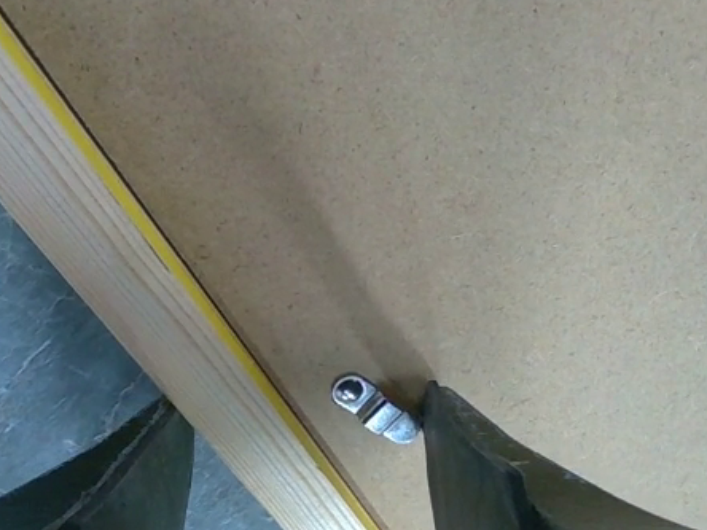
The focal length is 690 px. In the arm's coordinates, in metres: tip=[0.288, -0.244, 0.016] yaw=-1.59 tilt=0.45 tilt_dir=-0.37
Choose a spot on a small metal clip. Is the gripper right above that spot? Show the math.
Small metal clip: pixel (355, 395)
Where the gripper would land: (309, 403)
Offset right in the image: about 0.010 m
Offset up in the image: about 0.001 m
Image right, in the arm's axes = (cos(yaw), sin(yaw)) = (cos(-1.59), sin(-1.59)) = (-0.019, -1.000)
Image up, in the arm's axes = (-sin(yaw), cos(yaw)) = (1.000, -0.019)
Move = offset right * image right + offset up * image up = 0.010 * (-0.019, -1.000) + 0.001 * (1.000, -0.019) = (0.001, -0.010) m
Target = tip + move = (0.288, -0.244) + (0.001, -0.010) = (0.289, -0.254) m
Distance to move = sqrt(0.001^2 + (-0.010)^2) = 0.010 m
Lined up (within 0.02 m)? 0.010 < 0.02, so yes
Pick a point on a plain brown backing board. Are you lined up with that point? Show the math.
Plain brown backing board: pixel (558, 172)
Where the gripper would land: (309, 403)
Offset right in the image: about 0.048 m
Offset up in the image: about 0.050 m
Image right, in the arm's axes = (cos(yaw), sin(yaw)) = (cos(-1.59), sin(-1.59)) = (-0.019, -1.000)
Image up, in the arm's axes = (-sin(yaw), cos(yaw)) = (1.000, -0.019)
Move = offset right * image right + offset up * image up = 0.048 * (-0.019, -1.000) + 0.050 * (1.000, -0.019) = (0.049, -0.049) m
Target = tip + move = (0.288, -0.244) + (0.049, -0.049) = (0.337, -0.293) m
Distance to move = sqrt(0.049^2 + (-0.049)^2) = 0.069 m
Lined up (within 0.02 m)? 0.069 >= 0.02, so no
